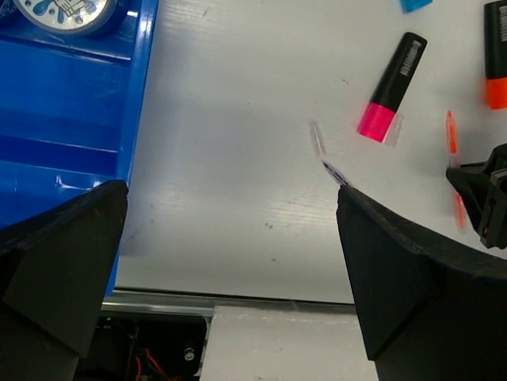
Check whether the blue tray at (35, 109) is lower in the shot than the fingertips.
no

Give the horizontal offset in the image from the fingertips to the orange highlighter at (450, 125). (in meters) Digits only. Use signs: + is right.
+0.216

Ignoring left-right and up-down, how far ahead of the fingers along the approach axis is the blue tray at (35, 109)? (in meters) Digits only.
0.148

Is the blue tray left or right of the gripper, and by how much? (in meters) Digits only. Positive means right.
-0.172

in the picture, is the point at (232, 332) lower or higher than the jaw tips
lower

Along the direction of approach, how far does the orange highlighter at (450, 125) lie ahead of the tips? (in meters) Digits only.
0.191

